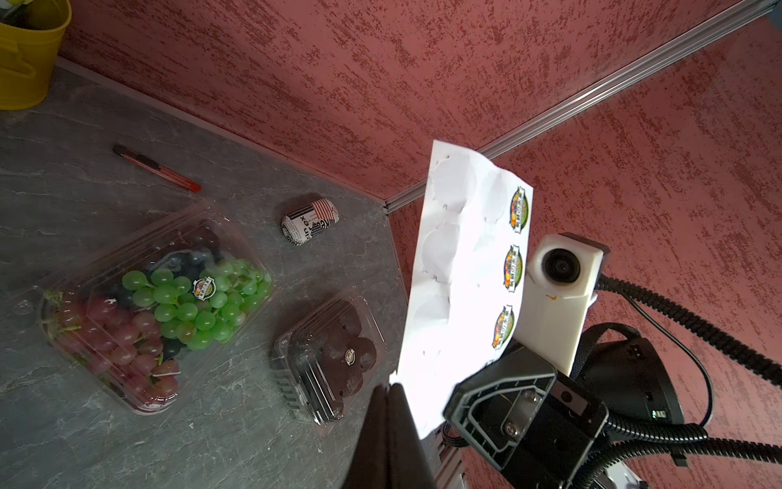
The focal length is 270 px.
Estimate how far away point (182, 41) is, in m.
0.37
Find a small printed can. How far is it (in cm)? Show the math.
Pixel: (309, 219)
Endpoints: (301, 208), (317, 234)
Apparent size = sqrt((317 - 301)**2 + (234 - 208)**2) = 31 px
Physical size ~ 5.8 cm
Distance from the camera = focal length * physical size / apparent size = 270 * 5.8 / 31 = 50.5 cm
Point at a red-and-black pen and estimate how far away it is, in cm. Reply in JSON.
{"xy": [156, 169], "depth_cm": 37.7}
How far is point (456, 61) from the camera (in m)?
0.50
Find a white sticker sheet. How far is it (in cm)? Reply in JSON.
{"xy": [461, 271], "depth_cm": 11.6}
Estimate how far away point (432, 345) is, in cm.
11.3
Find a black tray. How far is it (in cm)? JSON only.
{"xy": [334, 360], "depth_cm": 42.1}
